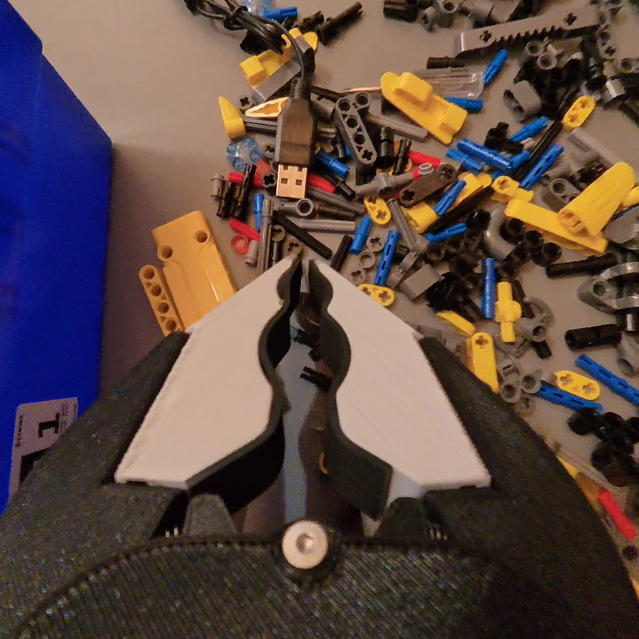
How do the spot at pixel (552, 630) and the spot at pixel (295, 35) compare, which is closer to the camera? -> the spot at pixel (552, 630)
Depth reading at the spot at pixel (130, 385)? -> 0.081 m
Under 0.33 m from the camera, the spot at pixel (581, 112)? Reply YES or NO. -> YES
Distance between the spot at pixel (295, 35) and the spot at pixel (581, 112) please -> 0.127 m
depth of the spot at pixel (525, 276) -> 0.155 m
Give me the range from the camera to the spot at pixel (595, 383). -> 0.145 m
